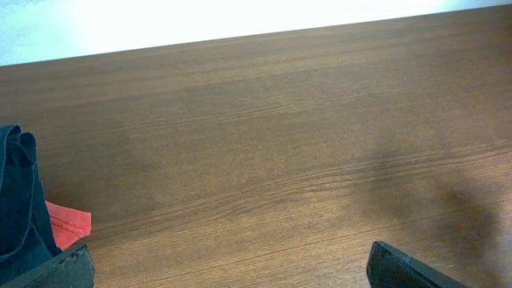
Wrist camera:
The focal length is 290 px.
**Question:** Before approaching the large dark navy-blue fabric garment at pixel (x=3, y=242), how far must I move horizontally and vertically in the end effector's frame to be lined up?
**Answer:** left by 19.8 centimetres / down by 10.0 centimetres

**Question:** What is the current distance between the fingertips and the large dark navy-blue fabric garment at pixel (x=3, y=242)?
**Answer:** 24.9 centimetres

